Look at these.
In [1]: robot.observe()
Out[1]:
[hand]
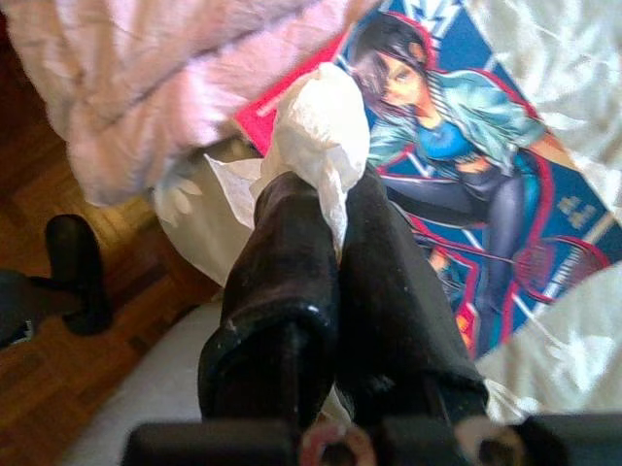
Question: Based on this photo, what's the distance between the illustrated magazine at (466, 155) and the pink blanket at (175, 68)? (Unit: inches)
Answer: 6.5 in.

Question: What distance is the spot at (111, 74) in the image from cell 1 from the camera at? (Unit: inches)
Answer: 8.2 in.

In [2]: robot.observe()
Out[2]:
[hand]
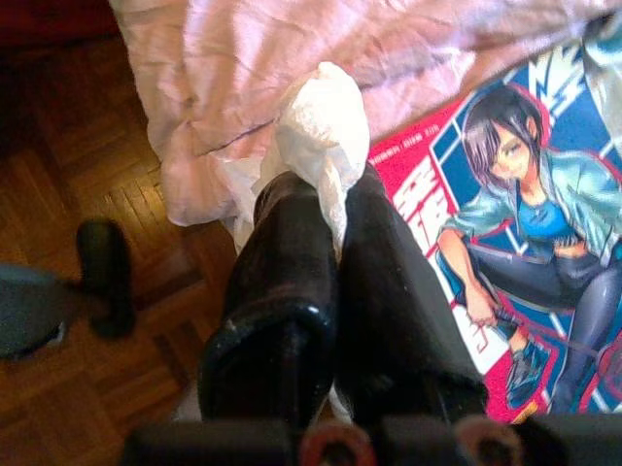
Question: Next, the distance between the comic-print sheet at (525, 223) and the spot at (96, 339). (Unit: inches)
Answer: 26.4 in.

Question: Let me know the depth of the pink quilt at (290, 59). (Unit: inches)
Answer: 7.7 in.

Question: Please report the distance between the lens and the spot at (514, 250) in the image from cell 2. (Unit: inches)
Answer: 8.4 in.

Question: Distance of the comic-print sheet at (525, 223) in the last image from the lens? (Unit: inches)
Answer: 8.3 in.

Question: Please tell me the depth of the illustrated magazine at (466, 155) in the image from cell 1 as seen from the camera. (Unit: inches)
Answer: 8.7 in.

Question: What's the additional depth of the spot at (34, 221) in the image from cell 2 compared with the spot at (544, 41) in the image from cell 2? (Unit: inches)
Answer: 17.3 in.

